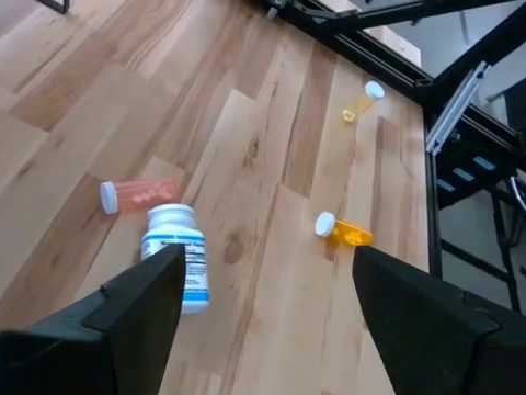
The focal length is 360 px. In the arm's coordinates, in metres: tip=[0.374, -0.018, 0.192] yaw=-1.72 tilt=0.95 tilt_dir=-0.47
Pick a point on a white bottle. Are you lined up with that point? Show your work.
White bottle: pixel (194, 263)
Where the gripper would land if lowered vertically: (149, 350)
Error right in the image ≈ 0.019 m
Error up in the image ≈ 0.060 m
Image right, in the arm's axes = (cos(yaw), sin(yaw)) = (cos(-1.72), sin(-1.72)) = (-0.149, -0.989)
Image up, in the arm's axes = (-sin(yaw), cos(yaw)) = (0.989, -0.149)
Move = error right × image right + error up × image up = 0.019 × (-0.149, -0.989) + 0.060 × (0.989, -0.149) = (0.057, -0.028) m
New position = tip + move = (0.374, -0.018) + (0.057, -0.028) = (0.431, -0.046) m
Length of the move = √(0.057² + (-0.028)²) = 0.064 m
Lined up (within 0.02 m)? 0.064 ≥ 0.02, so no
